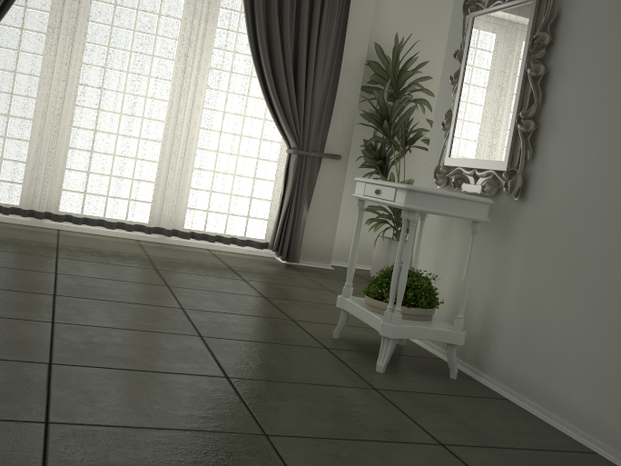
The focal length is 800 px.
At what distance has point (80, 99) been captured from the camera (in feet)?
19.9

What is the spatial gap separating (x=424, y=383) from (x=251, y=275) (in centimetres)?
252

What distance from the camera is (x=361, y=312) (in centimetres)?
370

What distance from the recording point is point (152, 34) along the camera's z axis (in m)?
6.22

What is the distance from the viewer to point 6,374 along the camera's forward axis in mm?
2567

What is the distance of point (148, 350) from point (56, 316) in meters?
0.56

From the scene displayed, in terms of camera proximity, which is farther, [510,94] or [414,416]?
[510,94]

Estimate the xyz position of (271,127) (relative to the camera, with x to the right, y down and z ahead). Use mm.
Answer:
(-321, -859, 6514)

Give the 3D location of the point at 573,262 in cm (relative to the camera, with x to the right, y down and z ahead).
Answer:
(101, 12, 306)

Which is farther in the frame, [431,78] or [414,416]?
[431,78]

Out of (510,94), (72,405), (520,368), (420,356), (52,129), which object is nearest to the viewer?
(72,405)

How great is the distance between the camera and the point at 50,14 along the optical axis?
598 centimetres

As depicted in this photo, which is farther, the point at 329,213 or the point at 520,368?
the point at 329,213

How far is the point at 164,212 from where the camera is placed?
21.1 feet

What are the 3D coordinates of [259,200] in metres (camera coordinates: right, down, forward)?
(-0.42, -0.27, 6.63)

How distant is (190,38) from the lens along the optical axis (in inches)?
248

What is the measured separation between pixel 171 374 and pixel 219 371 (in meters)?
0.21

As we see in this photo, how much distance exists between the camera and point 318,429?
253 centimetres

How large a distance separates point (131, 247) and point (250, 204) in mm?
1014

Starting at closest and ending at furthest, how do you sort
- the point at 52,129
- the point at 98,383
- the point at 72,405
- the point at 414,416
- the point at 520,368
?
the point at 72,405
the point at 98,383
the point at 414,416
the point at 520,368
the point at 52,129

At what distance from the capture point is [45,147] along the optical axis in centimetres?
610

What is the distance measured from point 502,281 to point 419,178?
12.9ft

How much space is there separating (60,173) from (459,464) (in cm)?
451
